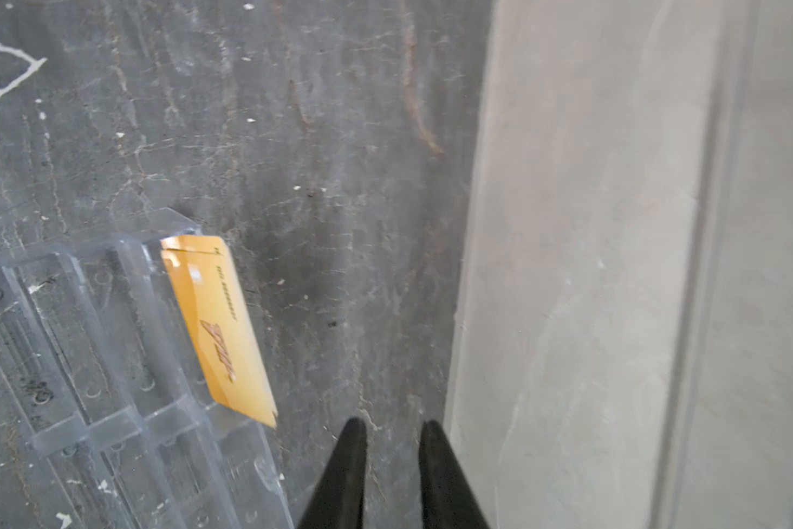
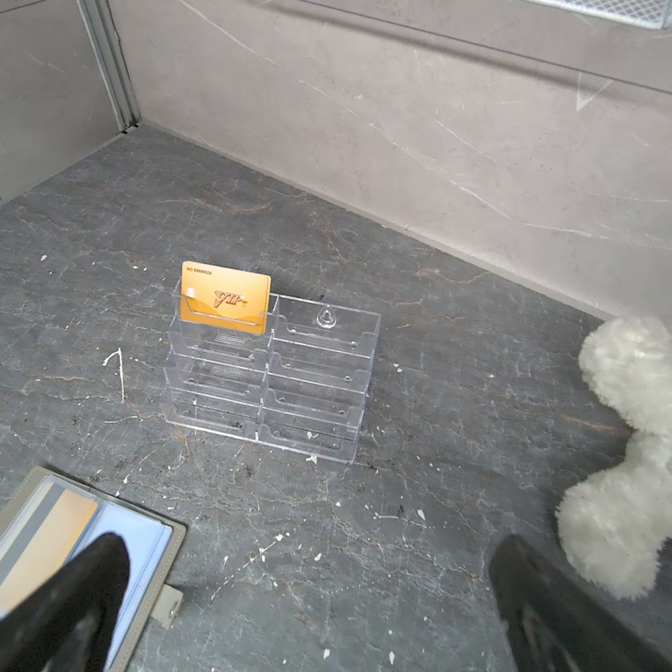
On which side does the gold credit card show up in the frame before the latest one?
left
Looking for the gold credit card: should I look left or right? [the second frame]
left
